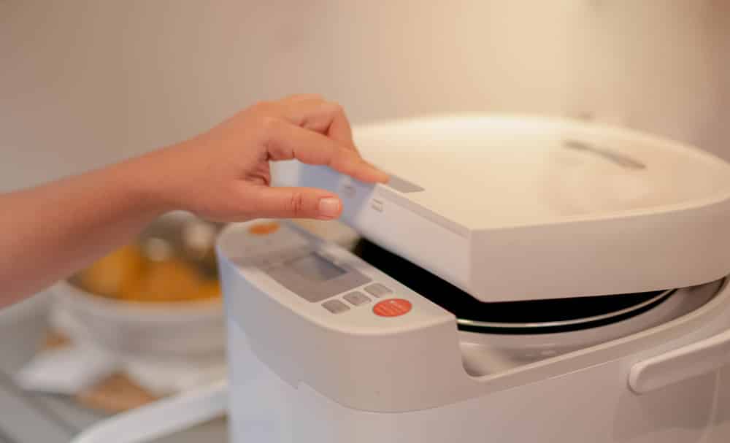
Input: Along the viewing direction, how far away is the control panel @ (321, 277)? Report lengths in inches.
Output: Around 25.6 in.
